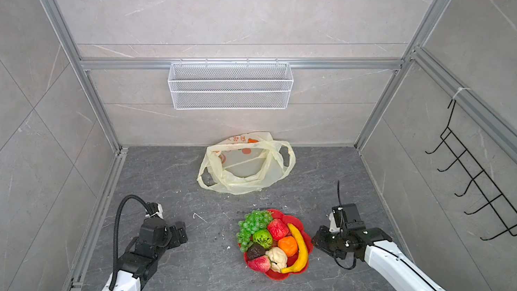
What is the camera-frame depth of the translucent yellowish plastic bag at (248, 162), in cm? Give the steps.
Physical span ≈ 37.7 cm
Edge pixels: (203, 162), (294, 162)
Apparent span = 294 - 203 = 91 px
Focal length ≈ 250 px
Distance from the camera = focal length × physical span / apparent span = 250 × 37.7 / 91 = 103.6 cm
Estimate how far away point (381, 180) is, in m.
1.11
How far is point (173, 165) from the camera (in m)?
1.16
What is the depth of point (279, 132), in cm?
120.1
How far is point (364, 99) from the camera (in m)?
1.07
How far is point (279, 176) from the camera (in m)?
1.09
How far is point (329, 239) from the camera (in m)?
0.74
